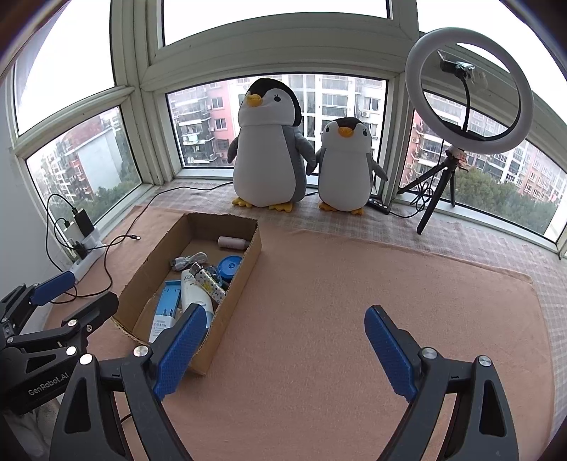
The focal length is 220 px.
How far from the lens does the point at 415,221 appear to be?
0.467 metres

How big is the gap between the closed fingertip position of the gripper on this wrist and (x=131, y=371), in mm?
94

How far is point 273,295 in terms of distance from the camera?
0.342 m

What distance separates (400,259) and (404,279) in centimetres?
4.8

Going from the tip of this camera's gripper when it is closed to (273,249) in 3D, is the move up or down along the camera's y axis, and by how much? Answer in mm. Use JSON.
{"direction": "up", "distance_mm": 32}

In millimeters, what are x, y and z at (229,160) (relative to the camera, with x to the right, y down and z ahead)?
(-138, -216, 508)

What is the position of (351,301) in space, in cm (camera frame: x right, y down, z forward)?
(10.6, 8.7, 32.7)

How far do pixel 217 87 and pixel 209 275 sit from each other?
51.2cm

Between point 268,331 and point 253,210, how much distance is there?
1.001 ft

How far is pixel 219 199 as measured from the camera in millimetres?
561

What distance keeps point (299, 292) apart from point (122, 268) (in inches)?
15.34

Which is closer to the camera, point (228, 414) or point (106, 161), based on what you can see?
point (228, 414)

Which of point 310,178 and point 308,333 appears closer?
point 308,333

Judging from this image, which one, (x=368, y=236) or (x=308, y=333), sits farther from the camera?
(x=368, y=236)

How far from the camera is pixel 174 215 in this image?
20.33 inches

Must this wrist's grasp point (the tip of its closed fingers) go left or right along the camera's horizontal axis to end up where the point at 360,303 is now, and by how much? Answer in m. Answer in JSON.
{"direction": "right", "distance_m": 0.118}

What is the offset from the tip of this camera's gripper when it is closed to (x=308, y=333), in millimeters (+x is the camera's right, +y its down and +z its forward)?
(33, 86, 164)

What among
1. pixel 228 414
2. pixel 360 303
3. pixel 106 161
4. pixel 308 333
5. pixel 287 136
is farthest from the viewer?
pixel 106 161

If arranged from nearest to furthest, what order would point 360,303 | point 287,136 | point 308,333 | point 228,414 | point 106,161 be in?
point 228,414
point 308,333
point 360,303
point 287,136
point 106,161

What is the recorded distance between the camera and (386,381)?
9.07 inches

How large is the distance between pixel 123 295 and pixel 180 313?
10.1cm

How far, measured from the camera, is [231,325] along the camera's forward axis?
0.305 meters

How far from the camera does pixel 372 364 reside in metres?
0.251

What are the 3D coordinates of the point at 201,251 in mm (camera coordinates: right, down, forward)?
(-162, 11, 409)

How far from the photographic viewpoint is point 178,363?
0.075 metres

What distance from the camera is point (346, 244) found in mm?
419

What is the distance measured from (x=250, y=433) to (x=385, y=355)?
0.747ft
